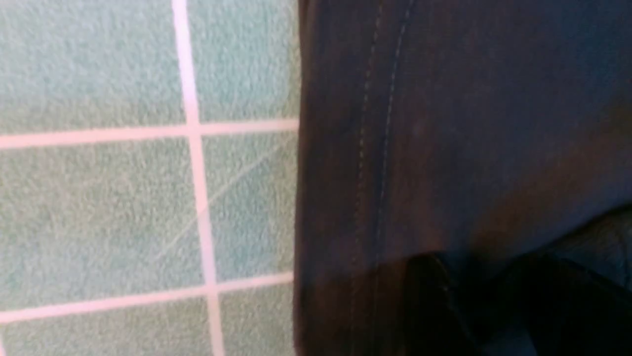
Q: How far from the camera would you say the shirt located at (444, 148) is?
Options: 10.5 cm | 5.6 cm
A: 10.5 cm
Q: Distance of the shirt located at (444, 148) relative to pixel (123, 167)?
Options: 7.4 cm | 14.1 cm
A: 7.4 cm
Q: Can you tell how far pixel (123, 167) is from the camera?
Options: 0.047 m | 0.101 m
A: 0.101 m
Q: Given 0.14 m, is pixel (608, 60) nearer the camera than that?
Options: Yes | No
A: Yes
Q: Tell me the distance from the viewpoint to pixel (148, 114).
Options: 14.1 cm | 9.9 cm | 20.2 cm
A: 9.9 cm
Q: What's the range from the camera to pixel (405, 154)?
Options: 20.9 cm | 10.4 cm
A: 10.4 cm
